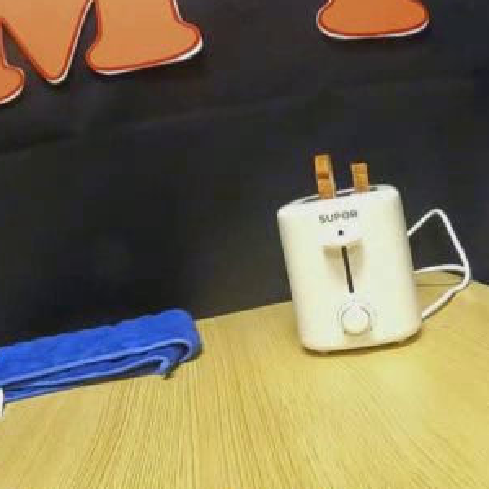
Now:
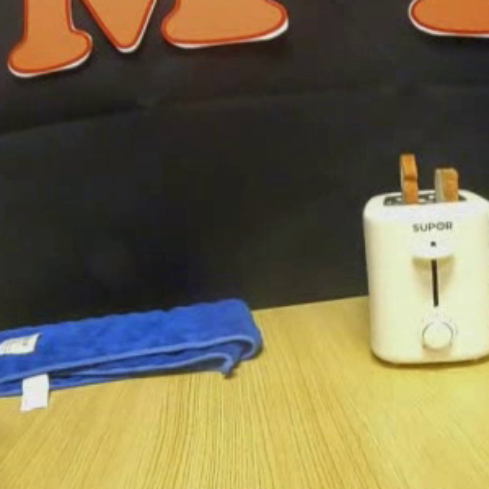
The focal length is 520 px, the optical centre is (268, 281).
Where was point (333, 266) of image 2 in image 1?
[270, 272]
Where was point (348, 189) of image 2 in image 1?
[276, 196]
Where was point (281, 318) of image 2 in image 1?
[223, 324]
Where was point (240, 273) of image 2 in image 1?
[185, 287]
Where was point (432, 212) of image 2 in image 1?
[340, 203]
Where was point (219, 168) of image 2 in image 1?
[150, 186]
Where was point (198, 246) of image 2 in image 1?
[138, 262]
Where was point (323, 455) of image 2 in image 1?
[245, 439]
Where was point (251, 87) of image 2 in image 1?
[174, 106]
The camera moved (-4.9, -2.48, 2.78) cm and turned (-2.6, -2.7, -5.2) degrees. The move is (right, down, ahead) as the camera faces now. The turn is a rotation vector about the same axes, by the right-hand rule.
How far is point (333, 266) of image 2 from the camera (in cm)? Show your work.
In image 1: (270, 272)
Lens distortion: small
With the camera's turn undone = (270, 272) rotated by (2.6, 2.7, 5.2) degrees = (296, 250)
Disparity in x = 296 - 333 = -37 px
Pixels from centre = 296 - 268 = 28 px
Depth = (focal length · move right - pixels from centre · move ahead) / disparity = (520 · (-4.9) - 28 · 2.78) / (-37) = (-2548 - 77.84) / (-37) = -2625.84 / (-37) = 71.0 cm
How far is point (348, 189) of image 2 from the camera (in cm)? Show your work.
In image 1: (276, 196)
Lens distortion: too large to triangulate
Depth by eye ≈ 67.1 cm
